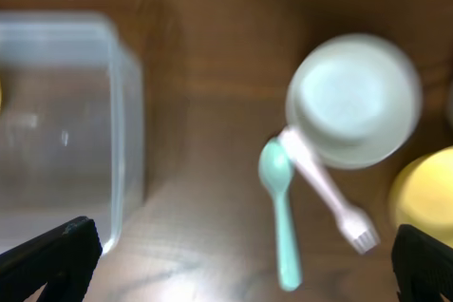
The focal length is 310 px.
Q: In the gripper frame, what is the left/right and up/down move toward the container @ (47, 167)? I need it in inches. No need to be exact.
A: left by 8 and down by 4
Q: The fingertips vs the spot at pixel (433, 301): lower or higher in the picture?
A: higher
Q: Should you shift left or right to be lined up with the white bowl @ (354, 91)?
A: right
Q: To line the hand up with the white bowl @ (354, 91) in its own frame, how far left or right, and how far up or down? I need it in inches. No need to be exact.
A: right by 5 and down by 1
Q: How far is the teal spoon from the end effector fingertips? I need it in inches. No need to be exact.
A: 9
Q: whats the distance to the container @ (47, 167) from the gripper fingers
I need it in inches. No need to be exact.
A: 13
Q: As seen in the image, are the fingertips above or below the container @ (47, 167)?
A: below
